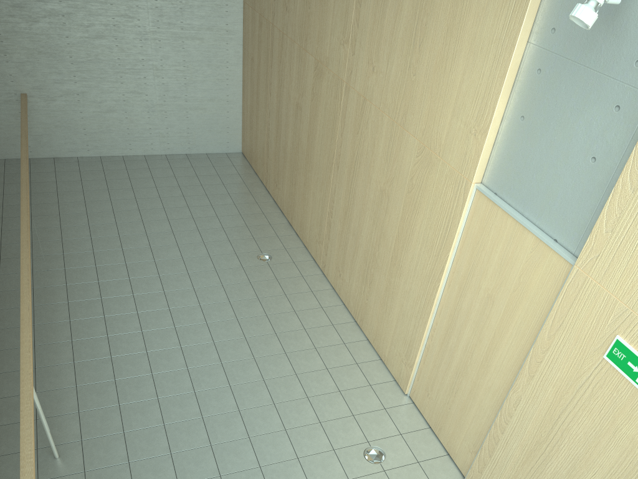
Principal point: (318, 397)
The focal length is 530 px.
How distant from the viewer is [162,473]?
4.10m

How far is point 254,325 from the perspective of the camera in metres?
5.54

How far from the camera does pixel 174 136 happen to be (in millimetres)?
8233

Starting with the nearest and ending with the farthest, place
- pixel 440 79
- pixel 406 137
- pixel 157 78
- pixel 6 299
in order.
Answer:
pixel 440 79
pixel 406 137
pixel 6 299
pixel 157 78

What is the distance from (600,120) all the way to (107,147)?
742 centimetres

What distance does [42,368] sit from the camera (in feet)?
15.6

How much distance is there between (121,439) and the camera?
4.29 meters

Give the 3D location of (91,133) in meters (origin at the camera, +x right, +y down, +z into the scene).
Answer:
(-3.34, -3.90, 7.80)

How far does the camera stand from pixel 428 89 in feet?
12.7

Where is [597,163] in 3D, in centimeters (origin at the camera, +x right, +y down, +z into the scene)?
(146, -123, 278)

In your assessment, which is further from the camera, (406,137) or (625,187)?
(406,137)

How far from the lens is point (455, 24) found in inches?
137

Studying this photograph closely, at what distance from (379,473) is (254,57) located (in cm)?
626

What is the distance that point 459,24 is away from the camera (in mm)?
3451

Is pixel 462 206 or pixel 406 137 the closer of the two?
pixel 462 206

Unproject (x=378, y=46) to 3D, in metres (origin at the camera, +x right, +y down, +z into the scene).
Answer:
(0.49, -2.91, 4.39)

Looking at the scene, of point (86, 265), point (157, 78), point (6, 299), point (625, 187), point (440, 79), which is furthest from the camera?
point (157, 78)

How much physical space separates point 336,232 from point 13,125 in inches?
201

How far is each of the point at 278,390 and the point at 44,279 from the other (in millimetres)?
2963

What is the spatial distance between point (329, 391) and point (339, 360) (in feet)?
1.53

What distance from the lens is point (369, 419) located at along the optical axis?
15.6 feet

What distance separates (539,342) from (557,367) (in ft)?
0.66

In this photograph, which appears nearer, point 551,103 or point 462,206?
point 551,103
